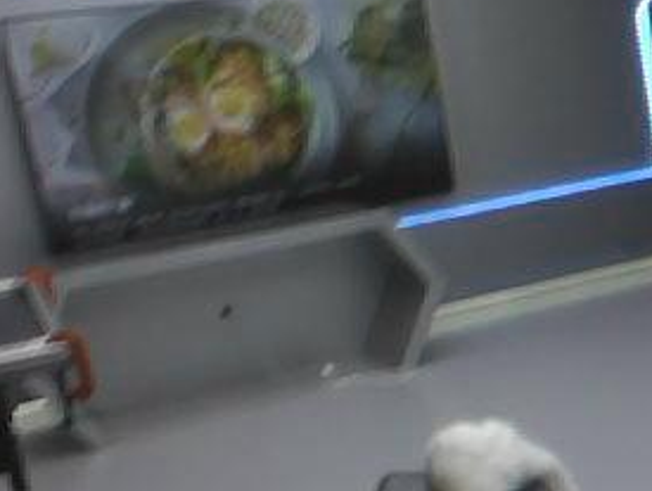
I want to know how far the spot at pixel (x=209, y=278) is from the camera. Around 5.06 m.
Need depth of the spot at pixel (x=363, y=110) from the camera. The depth is 5.02 m.
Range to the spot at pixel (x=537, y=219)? About 5.38 m.
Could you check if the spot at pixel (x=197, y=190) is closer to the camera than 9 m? yes
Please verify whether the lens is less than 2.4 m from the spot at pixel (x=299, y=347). no
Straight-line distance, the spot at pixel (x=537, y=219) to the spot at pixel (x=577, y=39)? 0.85 m
